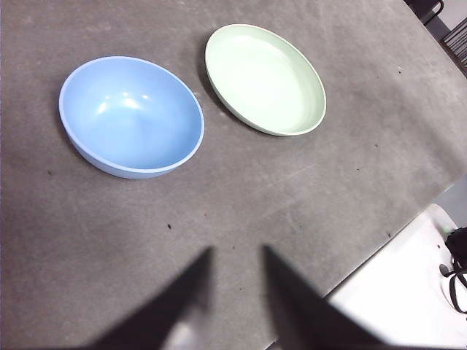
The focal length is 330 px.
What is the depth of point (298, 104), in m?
0.52
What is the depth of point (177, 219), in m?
0.35
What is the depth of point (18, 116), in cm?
32.8
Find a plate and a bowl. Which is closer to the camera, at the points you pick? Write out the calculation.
Plate: at (264, 79), depth ≈ 51.1 cm
Bowl: at (132, 117), depth ≈ 37.0 cm
Depths: 37.0 < 51.1
Closer: bowl
